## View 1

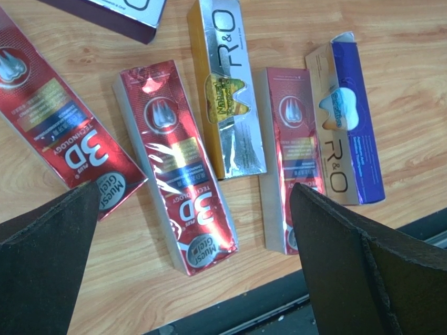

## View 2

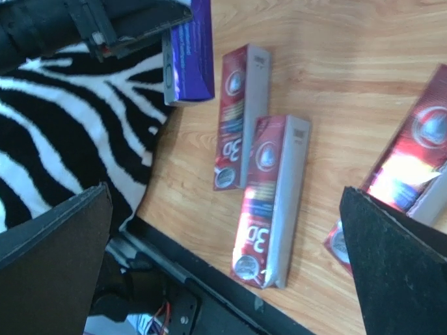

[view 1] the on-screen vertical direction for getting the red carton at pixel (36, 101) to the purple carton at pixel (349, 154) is down
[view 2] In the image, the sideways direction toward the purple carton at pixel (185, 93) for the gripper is left.
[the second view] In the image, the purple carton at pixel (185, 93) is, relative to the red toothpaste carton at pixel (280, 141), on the left.
